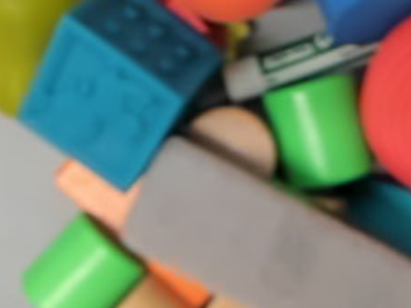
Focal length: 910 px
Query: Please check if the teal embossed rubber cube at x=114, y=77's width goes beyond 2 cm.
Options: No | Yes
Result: Yes
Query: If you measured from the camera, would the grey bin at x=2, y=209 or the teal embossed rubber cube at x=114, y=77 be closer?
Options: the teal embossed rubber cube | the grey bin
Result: the teal embossed rubber cube
